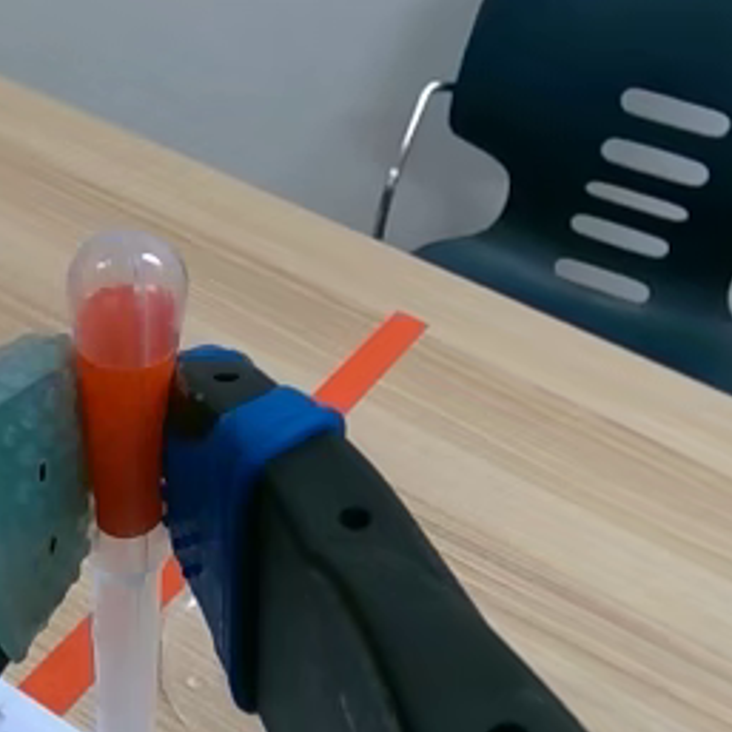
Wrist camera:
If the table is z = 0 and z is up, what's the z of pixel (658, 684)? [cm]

0.0

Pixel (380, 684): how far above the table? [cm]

27.3

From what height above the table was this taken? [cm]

32.8

